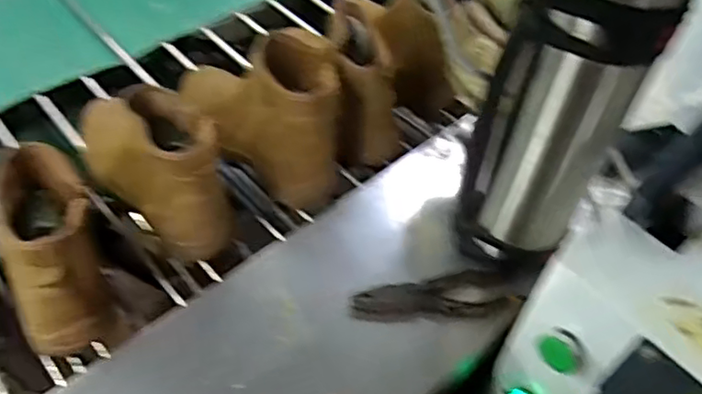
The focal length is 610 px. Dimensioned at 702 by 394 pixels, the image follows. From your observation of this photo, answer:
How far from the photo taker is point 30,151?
60.2 centimetres

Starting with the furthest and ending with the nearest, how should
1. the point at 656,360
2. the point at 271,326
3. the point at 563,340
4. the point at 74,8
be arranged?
the point at 74,8
the point at 271,326
the point at 563,340
the point at 656,360

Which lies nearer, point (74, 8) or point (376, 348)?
point (376, 348)

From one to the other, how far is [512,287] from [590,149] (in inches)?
6.93

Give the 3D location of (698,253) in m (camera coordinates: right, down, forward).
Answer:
(0.320, 0.052, 0.561)

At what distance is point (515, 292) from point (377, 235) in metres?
0.176

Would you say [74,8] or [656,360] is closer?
[656,360]

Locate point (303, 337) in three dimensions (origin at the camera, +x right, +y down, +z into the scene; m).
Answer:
(-0.049, 0.146, 0.639)

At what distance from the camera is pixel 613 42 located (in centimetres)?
47.2

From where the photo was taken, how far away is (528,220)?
0.658 m

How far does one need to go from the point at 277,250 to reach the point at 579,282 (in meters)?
0.343

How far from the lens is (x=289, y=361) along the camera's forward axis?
623 millimetres

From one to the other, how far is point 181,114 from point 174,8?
1.644 ft

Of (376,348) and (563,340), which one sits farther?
(376,348)

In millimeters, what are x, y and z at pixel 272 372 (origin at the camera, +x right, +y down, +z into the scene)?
(-78, 175, 614)

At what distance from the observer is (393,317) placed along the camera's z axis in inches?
26.09

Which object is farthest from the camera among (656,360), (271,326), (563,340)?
(271,326)

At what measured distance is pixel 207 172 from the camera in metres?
0.652

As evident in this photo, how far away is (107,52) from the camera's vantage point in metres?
0.995

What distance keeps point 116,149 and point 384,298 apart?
358 mm

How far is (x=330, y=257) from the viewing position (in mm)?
718

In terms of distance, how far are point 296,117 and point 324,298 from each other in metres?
0.213

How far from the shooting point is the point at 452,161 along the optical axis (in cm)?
82.4
